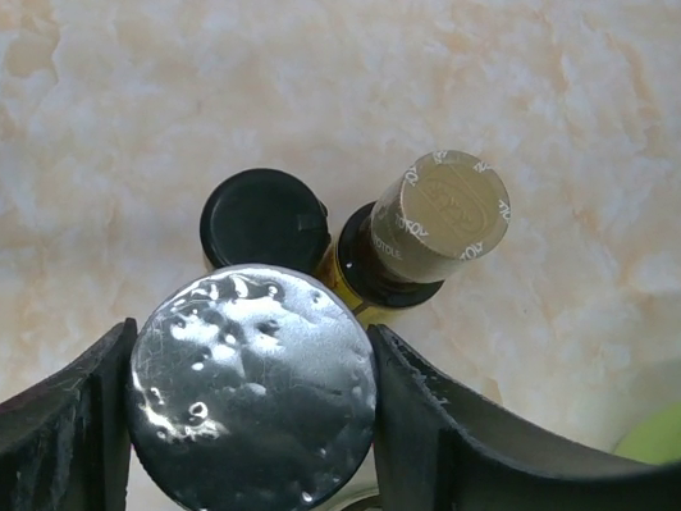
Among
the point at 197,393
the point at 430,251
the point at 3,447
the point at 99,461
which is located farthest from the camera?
the point at 430,251

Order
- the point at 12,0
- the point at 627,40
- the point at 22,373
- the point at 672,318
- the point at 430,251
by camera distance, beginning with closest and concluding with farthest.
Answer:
1. the point at 430,251
2. the point at 22,373
3. the point at 12,0
4. the point at 672,318
5. the point at 627,40

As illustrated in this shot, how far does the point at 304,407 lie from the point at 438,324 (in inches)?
7.25

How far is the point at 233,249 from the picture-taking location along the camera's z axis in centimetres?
16.8

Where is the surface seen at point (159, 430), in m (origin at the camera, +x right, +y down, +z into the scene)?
(-0.037, 0.036, 0.108)

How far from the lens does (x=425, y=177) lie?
137 millimetres

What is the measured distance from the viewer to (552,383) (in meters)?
0.294

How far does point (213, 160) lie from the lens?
284 millimetres

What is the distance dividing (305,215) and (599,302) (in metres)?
0.203

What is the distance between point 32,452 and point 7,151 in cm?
24.9

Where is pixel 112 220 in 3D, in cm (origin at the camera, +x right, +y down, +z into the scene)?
(-11.5, -1.7, 26.6)

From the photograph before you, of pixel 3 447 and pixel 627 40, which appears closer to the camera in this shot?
pixel 3 447

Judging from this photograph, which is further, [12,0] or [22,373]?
[12,0]

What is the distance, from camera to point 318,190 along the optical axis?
0.292 m

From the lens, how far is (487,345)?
0.957ft

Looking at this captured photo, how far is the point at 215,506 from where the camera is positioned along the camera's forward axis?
0.107 metres

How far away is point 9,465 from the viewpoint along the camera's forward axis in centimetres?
6.0

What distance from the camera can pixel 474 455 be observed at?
7.1cm

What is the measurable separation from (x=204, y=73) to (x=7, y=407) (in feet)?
0.804

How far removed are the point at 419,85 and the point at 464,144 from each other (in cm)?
4.2

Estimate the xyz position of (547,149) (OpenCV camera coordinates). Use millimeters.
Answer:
(115, -60, 327)

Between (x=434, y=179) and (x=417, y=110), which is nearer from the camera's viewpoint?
(x=434, y=179)

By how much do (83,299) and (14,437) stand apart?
0.200m
